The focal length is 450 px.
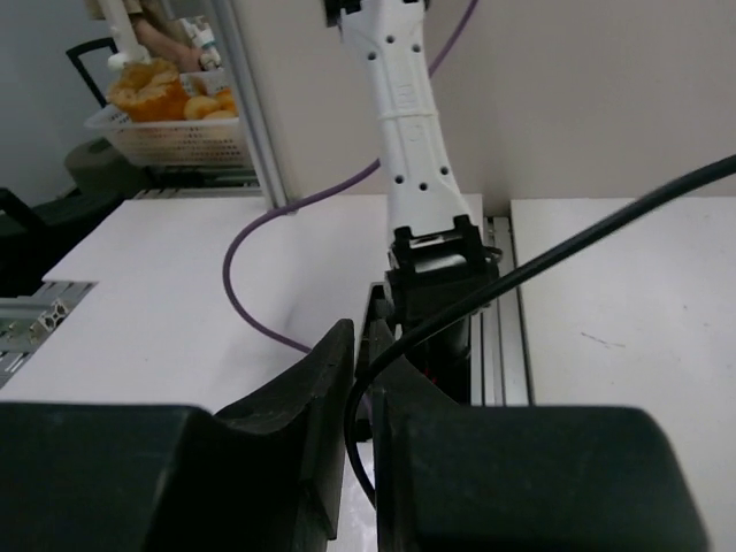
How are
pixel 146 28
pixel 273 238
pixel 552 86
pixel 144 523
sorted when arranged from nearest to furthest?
pixel 144 523
pixel 552 86
pixel 273 238
pixel 146 28

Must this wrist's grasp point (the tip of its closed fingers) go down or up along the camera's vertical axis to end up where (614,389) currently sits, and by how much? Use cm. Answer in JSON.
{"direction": "down", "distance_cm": 8.5}

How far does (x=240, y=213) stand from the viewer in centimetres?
69.9

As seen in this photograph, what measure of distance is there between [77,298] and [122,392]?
20.5cm

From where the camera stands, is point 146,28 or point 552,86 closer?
point 552,86

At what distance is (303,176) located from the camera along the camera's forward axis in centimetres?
67.9

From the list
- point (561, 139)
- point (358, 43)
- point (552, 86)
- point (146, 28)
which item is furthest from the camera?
point (146, 28)

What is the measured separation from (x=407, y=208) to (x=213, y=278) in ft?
1.127

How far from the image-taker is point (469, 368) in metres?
0.436

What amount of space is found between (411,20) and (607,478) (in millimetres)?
379

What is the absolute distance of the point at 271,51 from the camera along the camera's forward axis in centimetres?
55.8

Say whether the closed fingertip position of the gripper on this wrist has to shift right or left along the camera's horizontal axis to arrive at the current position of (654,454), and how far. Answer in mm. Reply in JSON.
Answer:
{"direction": "right", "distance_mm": 25}

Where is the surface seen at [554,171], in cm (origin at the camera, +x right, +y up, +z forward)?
(24.1, 13.7, 61.3)

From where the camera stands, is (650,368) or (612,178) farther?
(612,178)

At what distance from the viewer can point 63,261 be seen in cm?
65.7

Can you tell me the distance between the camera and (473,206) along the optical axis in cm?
63.0

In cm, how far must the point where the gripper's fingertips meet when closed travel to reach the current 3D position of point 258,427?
8.8

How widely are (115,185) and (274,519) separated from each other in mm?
2411

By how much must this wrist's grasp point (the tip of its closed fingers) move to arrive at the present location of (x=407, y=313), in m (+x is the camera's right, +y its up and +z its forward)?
(0.028, -0.011, 0.192)

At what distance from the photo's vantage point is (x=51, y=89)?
235.0cm

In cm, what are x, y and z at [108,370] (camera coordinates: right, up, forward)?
(-29.1, -10.6, 48.2)

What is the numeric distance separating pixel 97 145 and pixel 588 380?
246.5cm

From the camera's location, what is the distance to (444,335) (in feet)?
1.305

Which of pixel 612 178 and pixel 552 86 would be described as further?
pixel 612 178

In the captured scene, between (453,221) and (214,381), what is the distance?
0.291 metres

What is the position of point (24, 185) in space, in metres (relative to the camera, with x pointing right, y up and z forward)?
(-1.847, 0.455, 2.332)

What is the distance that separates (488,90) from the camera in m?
0.551
